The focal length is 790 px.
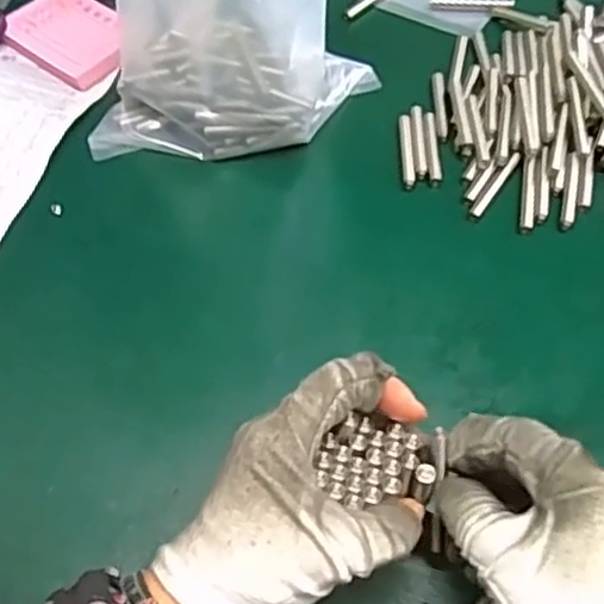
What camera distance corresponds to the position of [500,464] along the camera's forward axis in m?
0.302

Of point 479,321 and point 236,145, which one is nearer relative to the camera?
point 479,321

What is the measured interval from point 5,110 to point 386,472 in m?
0.370

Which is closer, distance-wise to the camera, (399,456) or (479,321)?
(399,456)

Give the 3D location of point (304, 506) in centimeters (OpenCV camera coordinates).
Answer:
(0.1, 7.6, 29.0)

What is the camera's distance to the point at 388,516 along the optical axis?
0.996ft

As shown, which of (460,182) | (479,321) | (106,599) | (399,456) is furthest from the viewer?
(460,182)

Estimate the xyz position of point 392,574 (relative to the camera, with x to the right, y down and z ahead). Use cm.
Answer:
(4.0, 12.1, 34.3)

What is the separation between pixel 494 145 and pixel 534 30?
0.118 meters

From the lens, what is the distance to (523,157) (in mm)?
480

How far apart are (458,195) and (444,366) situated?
0.397 ft

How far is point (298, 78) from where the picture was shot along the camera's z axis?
1.636ft

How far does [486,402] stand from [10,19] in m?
0.438

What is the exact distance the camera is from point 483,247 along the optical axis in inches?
17.90

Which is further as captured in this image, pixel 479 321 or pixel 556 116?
pixel 556 116

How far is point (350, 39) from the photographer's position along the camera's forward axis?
0.575 meters

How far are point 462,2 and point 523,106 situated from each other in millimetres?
134

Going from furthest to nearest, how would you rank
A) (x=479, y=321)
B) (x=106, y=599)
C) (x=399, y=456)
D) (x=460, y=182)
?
(x=460, y=182) > (x=479, y=321) > (x=399, y=456) > (x=106, y=599)

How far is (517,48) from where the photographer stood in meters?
0.539

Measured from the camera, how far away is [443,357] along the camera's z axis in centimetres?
40.7

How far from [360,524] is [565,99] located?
12.77 inches

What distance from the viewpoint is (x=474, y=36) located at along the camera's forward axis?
56.2 cm

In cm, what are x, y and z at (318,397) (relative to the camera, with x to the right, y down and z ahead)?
(0.7, 3.7, 30.5)
